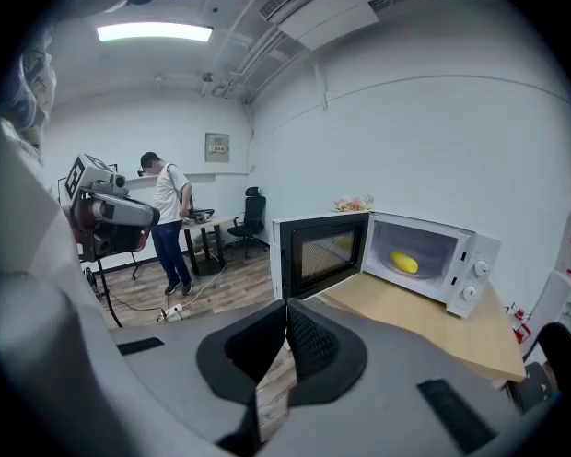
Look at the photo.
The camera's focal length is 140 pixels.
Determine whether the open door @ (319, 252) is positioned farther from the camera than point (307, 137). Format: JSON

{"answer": false}

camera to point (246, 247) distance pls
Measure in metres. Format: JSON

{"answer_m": 2.665}

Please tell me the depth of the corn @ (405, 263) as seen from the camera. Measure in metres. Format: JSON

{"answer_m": 0.387}

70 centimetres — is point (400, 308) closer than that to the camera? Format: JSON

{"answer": true}

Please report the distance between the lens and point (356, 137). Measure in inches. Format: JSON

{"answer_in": 42.7}

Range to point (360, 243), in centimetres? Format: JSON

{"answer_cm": 46.1}

